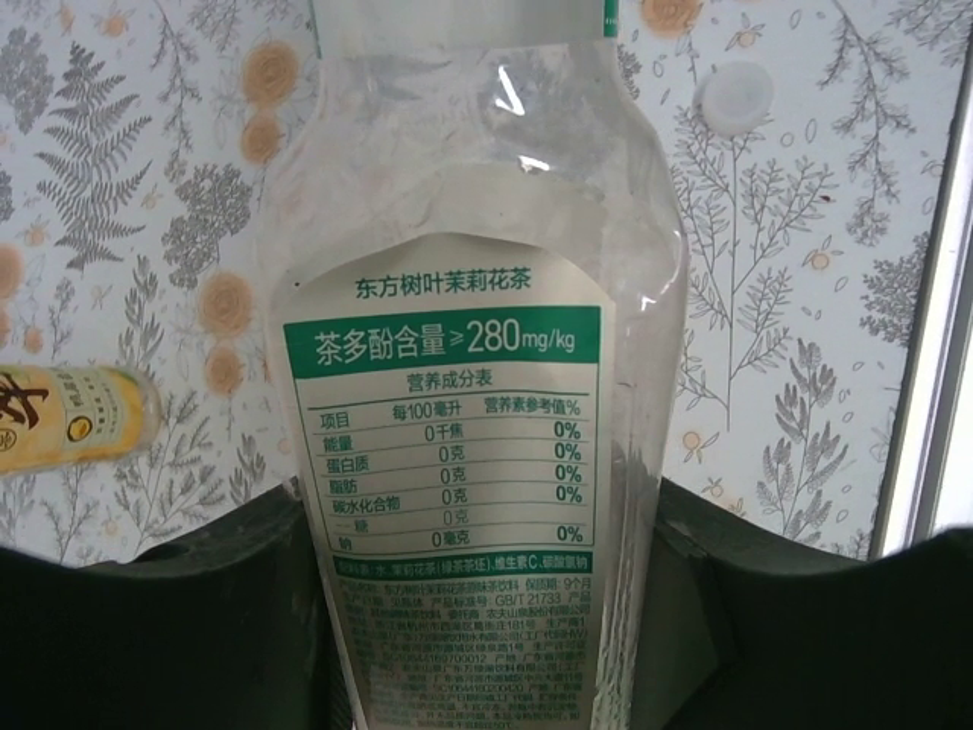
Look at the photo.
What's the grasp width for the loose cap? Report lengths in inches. 1.4 in wide.
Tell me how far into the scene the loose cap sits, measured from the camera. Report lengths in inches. I'd estimate 11.7 in.
